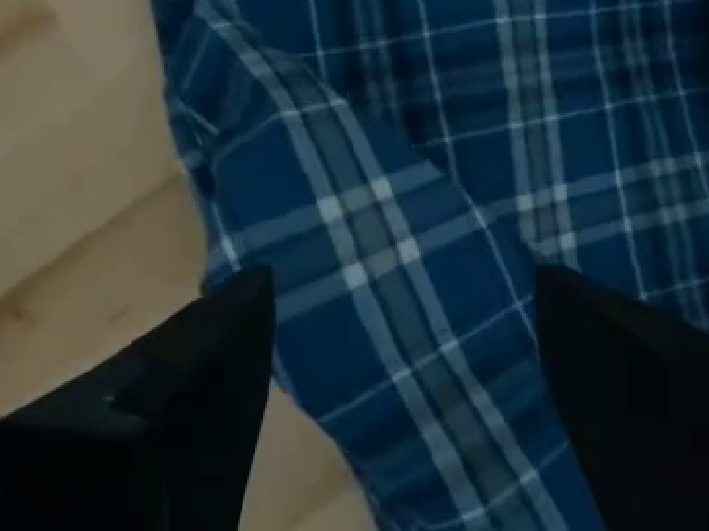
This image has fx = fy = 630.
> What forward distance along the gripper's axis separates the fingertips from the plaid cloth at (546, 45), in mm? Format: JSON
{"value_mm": 118}
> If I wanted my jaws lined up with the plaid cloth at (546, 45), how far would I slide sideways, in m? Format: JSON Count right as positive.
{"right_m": 0.054}
